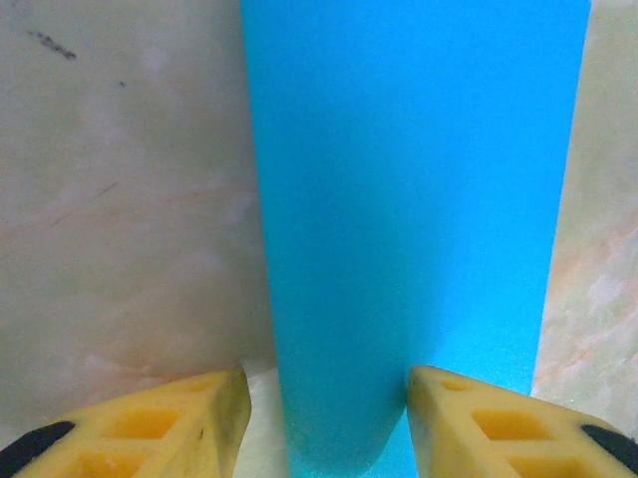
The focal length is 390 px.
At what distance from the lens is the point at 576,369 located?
144 mm

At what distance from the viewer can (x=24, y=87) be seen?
0.062 metres

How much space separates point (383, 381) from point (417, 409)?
0.042ft

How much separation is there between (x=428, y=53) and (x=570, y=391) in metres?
0.137

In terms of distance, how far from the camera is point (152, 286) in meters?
0.078

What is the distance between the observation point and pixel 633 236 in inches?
5.29

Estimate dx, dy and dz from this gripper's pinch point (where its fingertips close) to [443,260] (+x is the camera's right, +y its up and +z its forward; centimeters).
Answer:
(3.0, 2.4, 0.4)

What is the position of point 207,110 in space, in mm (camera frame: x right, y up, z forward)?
(-21, 24, 73)

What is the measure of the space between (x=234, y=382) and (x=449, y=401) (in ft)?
0.149

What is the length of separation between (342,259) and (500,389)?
41 mm

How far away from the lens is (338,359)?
0.094 metres

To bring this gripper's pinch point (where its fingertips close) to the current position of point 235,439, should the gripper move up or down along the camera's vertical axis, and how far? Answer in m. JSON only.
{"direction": "down", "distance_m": 0.018}

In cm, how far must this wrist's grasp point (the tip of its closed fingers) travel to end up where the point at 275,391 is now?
1.4

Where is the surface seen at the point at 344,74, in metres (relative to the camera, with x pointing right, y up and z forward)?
(0.005, 0.032, 0.077)

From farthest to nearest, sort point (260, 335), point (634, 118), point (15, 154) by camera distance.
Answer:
point (634, 118)
point (260, 335)
point (15, 154)

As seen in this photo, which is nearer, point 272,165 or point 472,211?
point 272,165

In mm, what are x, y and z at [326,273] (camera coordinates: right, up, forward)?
(2, -8, 87)

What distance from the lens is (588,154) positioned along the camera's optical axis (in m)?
0.115

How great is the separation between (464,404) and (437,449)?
0.46 inches

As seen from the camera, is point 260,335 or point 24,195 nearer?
point 24,195

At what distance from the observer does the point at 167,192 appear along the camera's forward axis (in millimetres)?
75

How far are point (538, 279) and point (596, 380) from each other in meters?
0.069

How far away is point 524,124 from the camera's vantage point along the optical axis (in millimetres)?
100

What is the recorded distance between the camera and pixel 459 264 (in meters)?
0.102

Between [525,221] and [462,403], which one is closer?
[462,403]

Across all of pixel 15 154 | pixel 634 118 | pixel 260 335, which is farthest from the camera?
pixel 634 118

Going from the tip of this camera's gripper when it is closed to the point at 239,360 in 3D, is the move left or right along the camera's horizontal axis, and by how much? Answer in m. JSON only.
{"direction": "left", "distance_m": 0.019}
